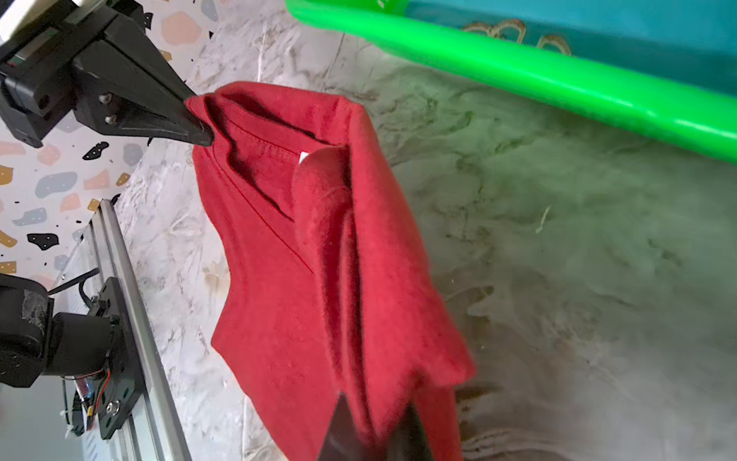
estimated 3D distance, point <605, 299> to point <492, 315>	0.058 meters
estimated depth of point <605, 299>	0.192 meters
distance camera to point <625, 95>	0.117 meters
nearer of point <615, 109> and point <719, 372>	point <615, 109>
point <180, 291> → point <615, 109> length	0.444 meters
